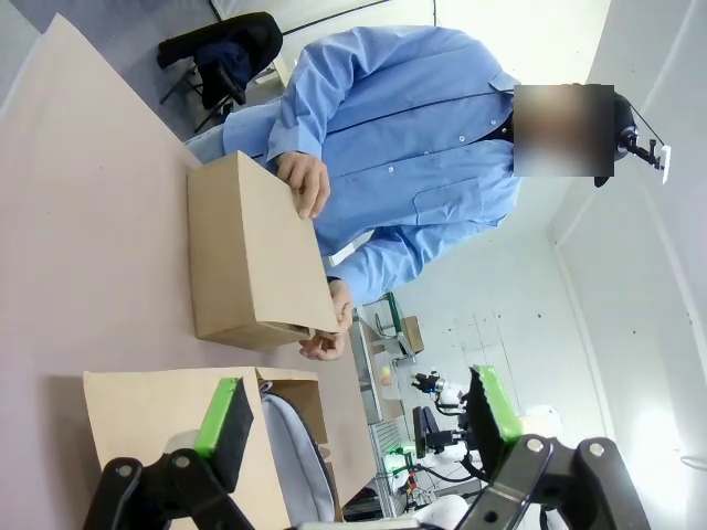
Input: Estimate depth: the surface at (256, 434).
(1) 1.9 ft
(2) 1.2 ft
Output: 2
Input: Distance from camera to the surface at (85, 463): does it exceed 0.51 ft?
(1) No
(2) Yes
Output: 2
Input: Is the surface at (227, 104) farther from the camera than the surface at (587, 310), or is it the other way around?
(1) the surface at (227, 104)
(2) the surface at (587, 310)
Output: 2
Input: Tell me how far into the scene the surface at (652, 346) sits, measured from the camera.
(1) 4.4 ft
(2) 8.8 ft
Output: 2
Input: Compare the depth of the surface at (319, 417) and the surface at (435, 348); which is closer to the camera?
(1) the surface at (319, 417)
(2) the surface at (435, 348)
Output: 1
